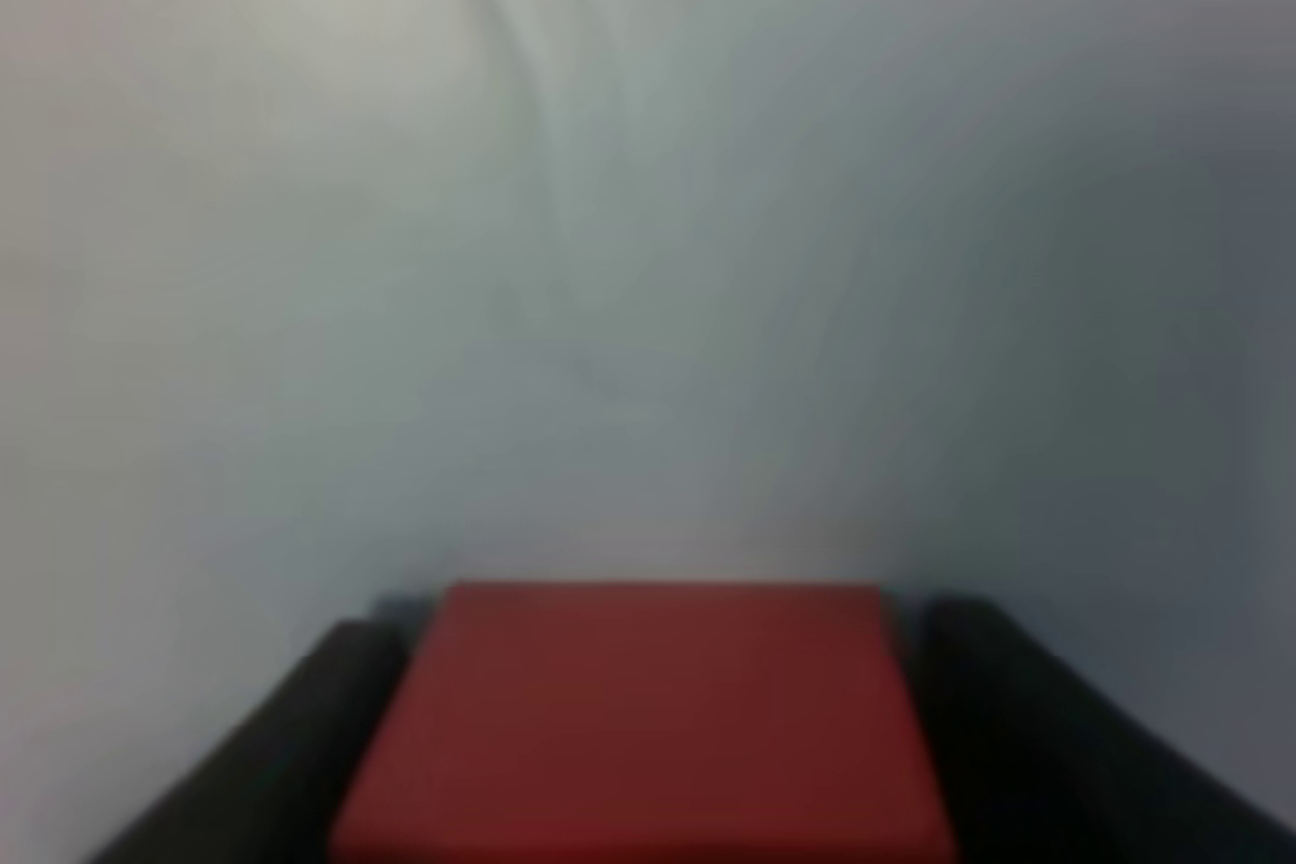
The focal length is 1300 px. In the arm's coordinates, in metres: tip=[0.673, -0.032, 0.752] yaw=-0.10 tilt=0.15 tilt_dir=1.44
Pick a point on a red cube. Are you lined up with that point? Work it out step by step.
Red cube: at (646, 702)
Going straight down, the gripper lands at: (648, 687)
Gap right in the picture ≈ -0.002 m
Gap up in the picture ≈ 0.006 m
Picture right, in the arm's axes = (cos(yaw), sin(yaw)) = (cos(-0.10), sin(-0.10)) = (0.995, -0.100)
Picture up, in the arm's axes = (-sin(yaw), cos(yaw)) = (0.100, 0.995)
Move = gap right × picture right + gap up × picture up = -0.002 × (0.995, -0.100) + 0.006 × (0.100, 0.995) = (-0.001, 0.006) m
Target = tip + move = (0.673, -0.032) + (-0.001, 0.006) = (0.672, -0.026) m
Length of the move = √((-0.001)² + 0.006²) = 0.006 m
Lined up (within 0.02 m)? 0.006 < 0.02, so yes
